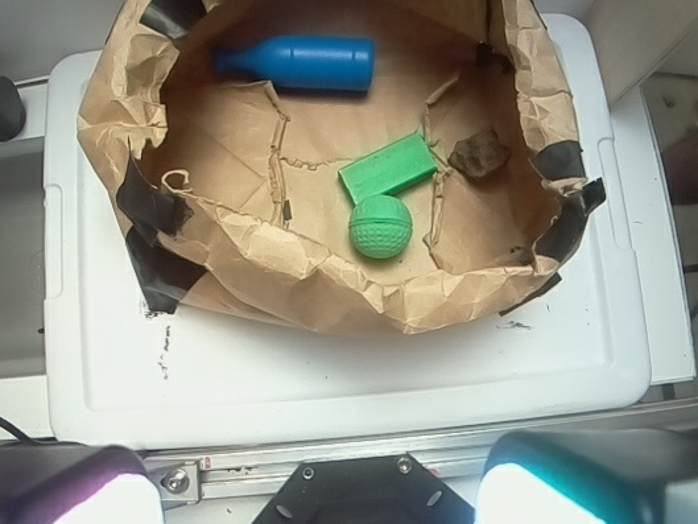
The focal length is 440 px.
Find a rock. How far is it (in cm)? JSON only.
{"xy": [479, 155], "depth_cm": 28.0}
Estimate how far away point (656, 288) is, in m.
0.293
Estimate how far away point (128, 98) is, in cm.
21.1
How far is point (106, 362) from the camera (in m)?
0.298
